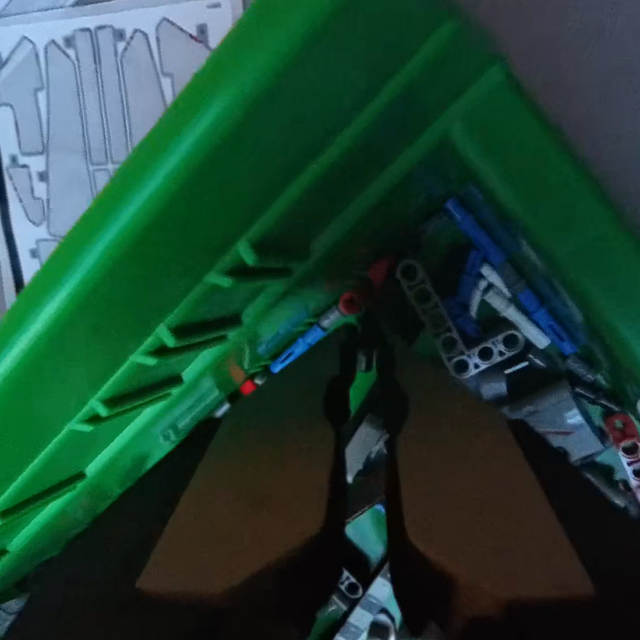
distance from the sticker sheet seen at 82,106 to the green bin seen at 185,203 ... 0.149 m
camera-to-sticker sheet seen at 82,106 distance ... 0.182 m
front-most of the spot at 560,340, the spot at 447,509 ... the spot at 447,509
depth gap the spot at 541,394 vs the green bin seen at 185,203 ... 0.065 m
